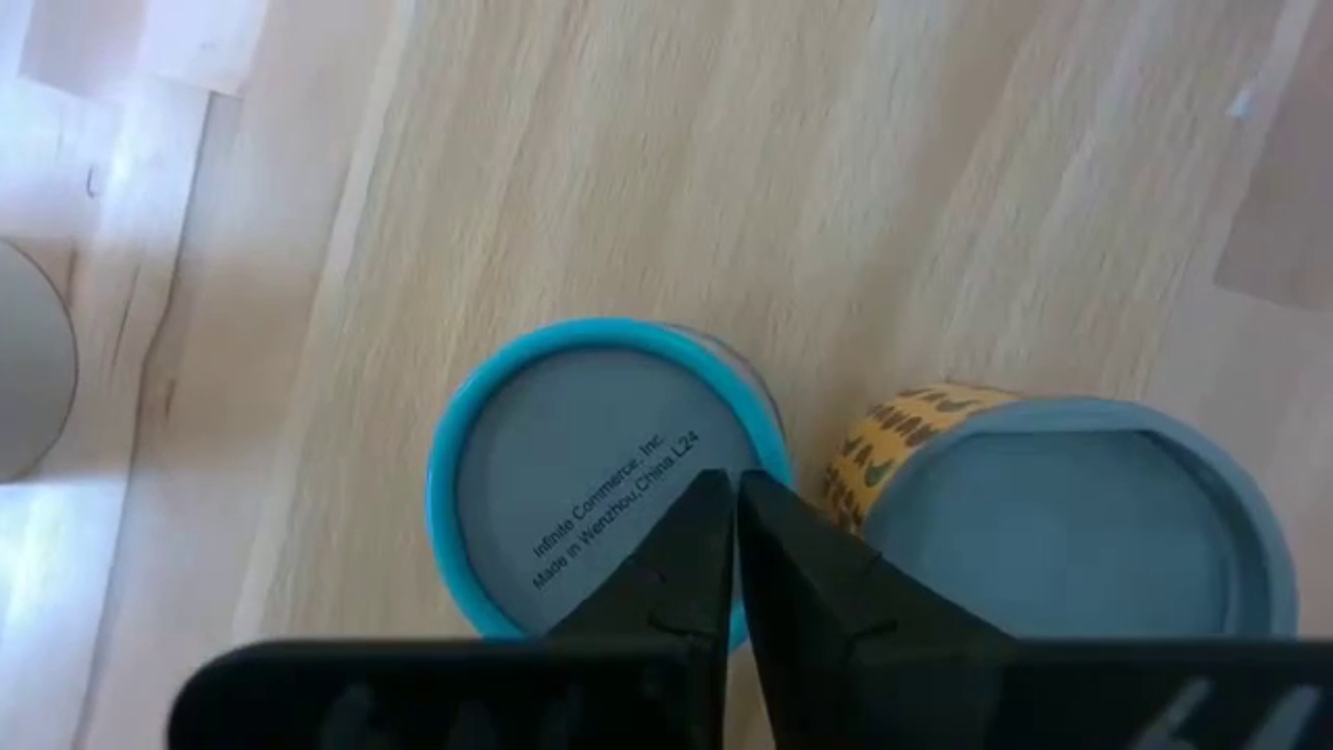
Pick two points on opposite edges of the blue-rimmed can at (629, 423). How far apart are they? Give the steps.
Actual size ≈ 6.1 cm
Endpoints: (433, 549), (737, 354)
Size in pixels = sqrt((737 - 433)^2 + (549 - 354)^2) = 361 px
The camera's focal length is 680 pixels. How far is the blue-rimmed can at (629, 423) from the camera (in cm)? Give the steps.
Distance from the camera = focal length * actual size / size in pixels = 680 * 6.1 / 361 = 11.5 cm
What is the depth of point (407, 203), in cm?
17.1
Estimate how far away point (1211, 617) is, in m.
0.11
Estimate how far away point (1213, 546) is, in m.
0.10
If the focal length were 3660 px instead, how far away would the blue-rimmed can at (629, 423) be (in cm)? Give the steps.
Distance from the camera = focal length * actual size / size in pixels = 3660 * 6.1 / 361 = 61.8 cm
